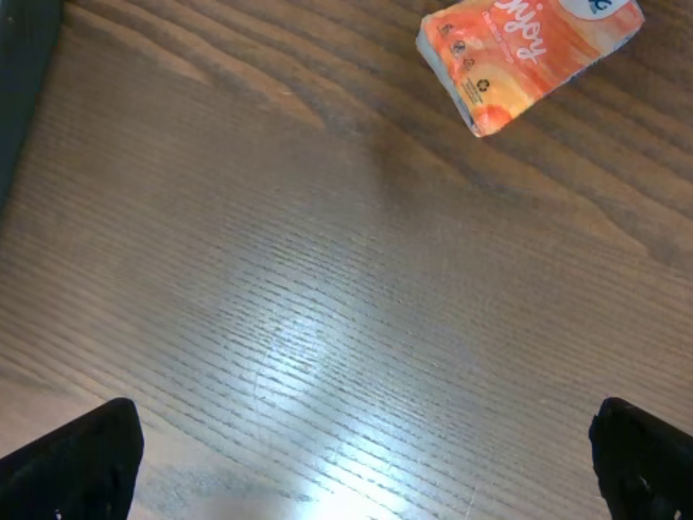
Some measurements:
Question: Find the distance between the point at (87, 26) and the camera. [millimetres]
Answer: 230 millimetres

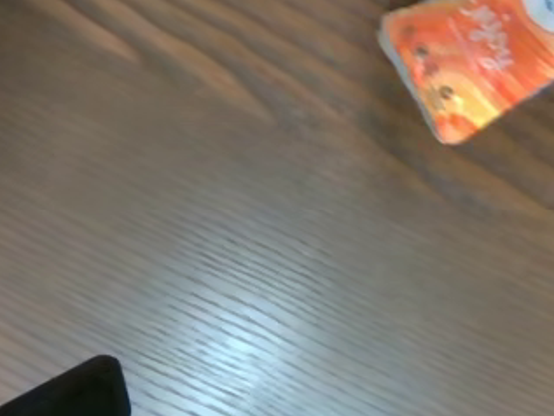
Question: Find the distance between the point at (198, 331) and the camera. [millimetres]
Answer: 253 millimetres

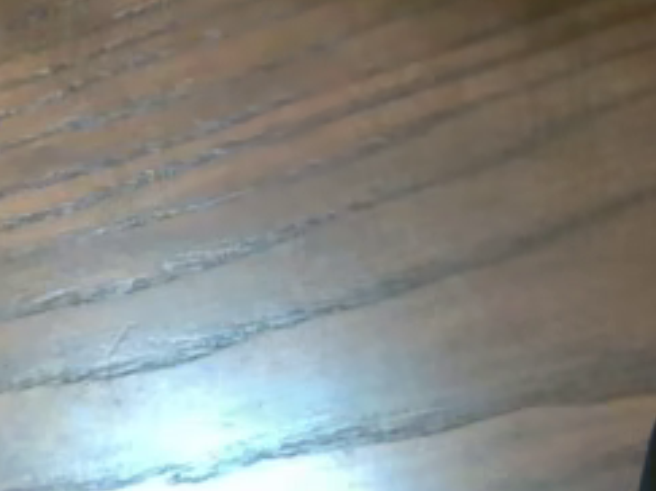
Question: Find the distance between the point at (271, 76) and the camera. [millimetres]
Answer: 164 millimetres

